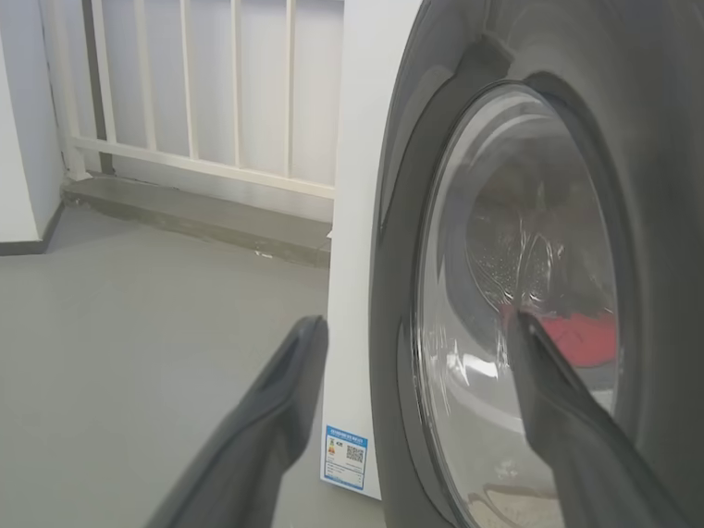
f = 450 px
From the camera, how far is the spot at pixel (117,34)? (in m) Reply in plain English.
Estimated at 1.58m.
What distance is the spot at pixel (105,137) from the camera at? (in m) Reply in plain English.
It's 1.74m away.
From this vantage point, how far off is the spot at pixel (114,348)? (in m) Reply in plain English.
Approximately 1.11m.
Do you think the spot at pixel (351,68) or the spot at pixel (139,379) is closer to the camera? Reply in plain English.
It's the spot at pixel (351,68).
